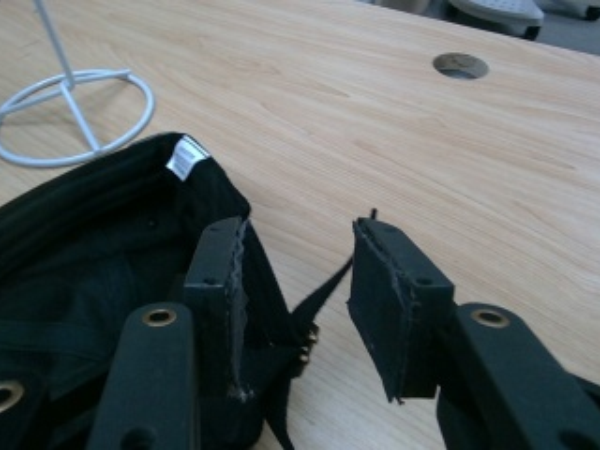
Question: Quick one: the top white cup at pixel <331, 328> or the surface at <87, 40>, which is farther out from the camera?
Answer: no top white cup in this image

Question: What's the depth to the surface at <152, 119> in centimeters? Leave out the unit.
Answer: 33.1

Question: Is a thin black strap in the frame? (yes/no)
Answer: yes

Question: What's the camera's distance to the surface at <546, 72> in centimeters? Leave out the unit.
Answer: 38.9

